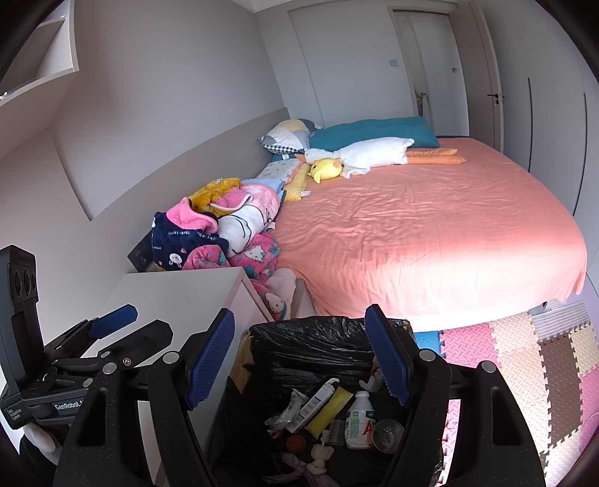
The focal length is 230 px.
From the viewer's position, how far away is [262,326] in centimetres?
44.0

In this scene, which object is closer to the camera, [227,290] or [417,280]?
[227,290]

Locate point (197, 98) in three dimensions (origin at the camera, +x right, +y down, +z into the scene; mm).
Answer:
(-566, -851, 966)

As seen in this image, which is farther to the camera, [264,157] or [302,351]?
[264,157]

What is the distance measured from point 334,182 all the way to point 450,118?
3.28 meters

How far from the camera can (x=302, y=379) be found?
1.597 feet

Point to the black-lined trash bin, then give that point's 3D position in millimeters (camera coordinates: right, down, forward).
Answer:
(322,337), at (42, 162, 417)

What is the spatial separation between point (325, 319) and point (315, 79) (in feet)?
9.02

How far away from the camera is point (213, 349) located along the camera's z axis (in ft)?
0.29

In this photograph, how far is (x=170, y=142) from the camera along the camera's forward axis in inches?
32.26

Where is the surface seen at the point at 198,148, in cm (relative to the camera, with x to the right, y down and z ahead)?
(-52.0, -53.5, 101.1)

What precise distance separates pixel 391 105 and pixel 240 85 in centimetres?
180.8

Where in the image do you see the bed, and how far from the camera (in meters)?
[431, 232], 0.788 meters

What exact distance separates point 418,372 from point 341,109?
2.90 meters

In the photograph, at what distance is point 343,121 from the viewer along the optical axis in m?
2.44

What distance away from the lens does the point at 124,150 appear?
1.931 ft

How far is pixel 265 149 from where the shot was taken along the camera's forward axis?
5.855ft

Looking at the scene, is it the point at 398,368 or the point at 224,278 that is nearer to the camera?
the point at 398,368

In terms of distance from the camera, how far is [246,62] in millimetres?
1469
